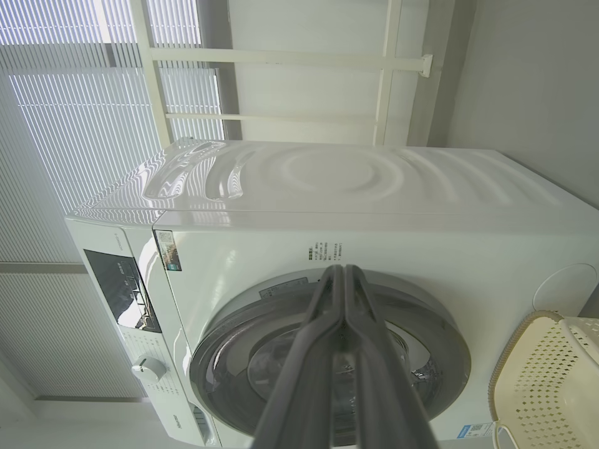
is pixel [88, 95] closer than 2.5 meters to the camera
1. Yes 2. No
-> 1
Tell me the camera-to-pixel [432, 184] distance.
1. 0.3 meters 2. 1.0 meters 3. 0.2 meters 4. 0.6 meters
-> 4
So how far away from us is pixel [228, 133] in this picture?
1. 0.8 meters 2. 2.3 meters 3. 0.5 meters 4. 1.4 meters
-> 4
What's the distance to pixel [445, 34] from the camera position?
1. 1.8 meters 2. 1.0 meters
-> 2
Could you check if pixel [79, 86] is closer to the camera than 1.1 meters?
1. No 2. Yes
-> 1
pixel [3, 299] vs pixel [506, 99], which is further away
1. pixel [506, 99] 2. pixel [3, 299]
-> 2
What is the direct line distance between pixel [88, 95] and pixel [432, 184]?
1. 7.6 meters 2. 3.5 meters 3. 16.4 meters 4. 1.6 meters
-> 4
